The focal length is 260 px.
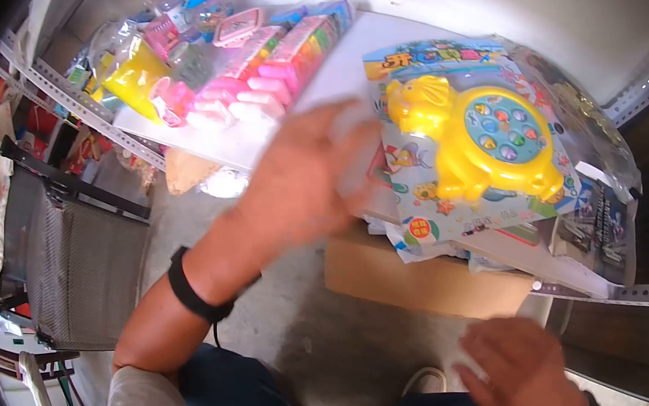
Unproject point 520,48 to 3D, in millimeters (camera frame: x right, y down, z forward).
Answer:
(343, -297, 314)

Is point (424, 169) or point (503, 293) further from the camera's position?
point (503, 293)

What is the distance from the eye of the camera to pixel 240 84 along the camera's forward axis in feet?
1.19

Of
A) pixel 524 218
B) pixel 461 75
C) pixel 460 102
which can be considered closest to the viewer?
pixel 524 218

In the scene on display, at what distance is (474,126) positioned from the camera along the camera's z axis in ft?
0.87

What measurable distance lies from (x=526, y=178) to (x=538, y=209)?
4.2 cm

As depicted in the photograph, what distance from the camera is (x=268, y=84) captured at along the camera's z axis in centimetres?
34.5

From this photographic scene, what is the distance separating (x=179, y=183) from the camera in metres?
0.74

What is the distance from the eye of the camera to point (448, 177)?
0.27 meters

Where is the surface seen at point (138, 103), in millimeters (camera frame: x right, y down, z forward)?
(-358, -192, 376)

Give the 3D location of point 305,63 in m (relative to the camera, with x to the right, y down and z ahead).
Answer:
(-0.035, -0.214, 0.360)

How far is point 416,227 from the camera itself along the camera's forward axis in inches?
10.51

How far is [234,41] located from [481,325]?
0.59m

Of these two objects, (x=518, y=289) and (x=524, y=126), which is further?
(x=518, y=289)

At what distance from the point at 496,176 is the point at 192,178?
2.523ft

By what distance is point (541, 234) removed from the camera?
25.5cm

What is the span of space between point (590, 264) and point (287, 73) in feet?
1.75

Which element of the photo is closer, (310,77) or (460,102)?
(460,102)

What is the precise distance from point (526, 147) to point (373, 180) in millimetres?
198

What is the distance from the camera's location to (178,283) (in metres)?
0.20

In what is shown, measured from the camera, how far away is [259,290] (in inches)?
25.71

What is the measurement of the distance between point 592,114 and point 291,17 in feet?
1.86

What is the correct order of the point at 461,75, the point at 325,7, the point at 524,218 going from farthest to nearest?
the point at 325,7 → the point at 461,75 → the point at 524,218
